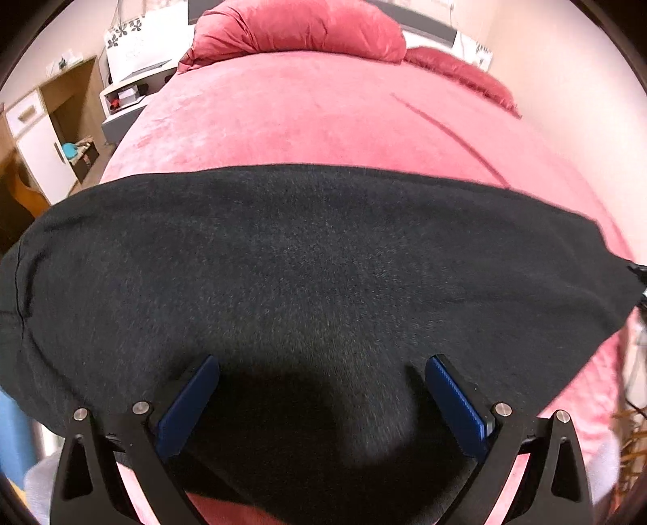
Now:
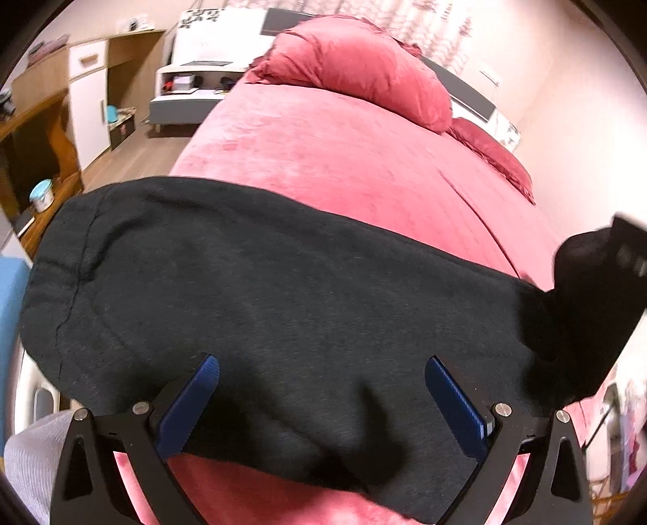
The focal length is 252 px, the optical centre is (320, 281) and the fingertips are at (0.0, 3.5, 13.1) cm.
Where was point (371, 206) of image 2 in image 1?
[284, 146]
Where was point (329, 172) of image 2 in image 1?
[240, 127]
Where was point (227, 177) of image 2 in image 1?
[135, 173]
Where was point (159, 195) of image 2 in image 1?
[52, 223]
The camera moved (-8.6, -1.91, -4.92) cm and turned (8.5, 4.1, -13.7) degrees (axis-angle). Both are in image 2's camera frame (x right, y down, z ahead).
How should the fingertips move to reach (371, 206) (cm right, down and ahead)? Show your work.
Match in image 1: (284, 146)
Lens distortion: large, but it mostly cancels out here
Without the rotation = (284, 146) rotated by (-8.5, -4.1, 13.7) degrees = (296, 183)
Disparity in x = 296 - 371 = -75 px
Pixels from centre = 296 - 320 = -24 px
Depth = (focal length · move right - pixels from centre · move ahead) / disparity = (252 · (-8.6) - (-24) · (-4.92)) / (-75) = (-2167.2 - 118.08) / (-75) = -2285.28 / (-75) = 30.5 cm
Right of the camera ≈ 6.5 cm
Down from the camera ≈ -9.4 cm
Offset = (right, down, depth) - fingertips = (6.5, -9.4, 30.5) - (0.0, 3.5, 13.1) = (6.5, -12.9, 17.4) cm
Would closing now pinch that exact spot? no
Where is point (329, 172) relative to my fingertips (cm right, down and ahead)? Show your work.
Match in image 1: (240, 127)
Lens distortion: too large to triangulate
Depth ≈ 32.5 cm
Right of the camera ≈ 1.2 cm
Down from the camera ≈ -15.0 cm
Offset = (right, down, depth) - fingertips = (1.2, -15.0, 32.5) - (0.0, 3.5, 13.1) = (1.2, -18.5, 19.4) cm
Would closing now pinch that exact spot? no
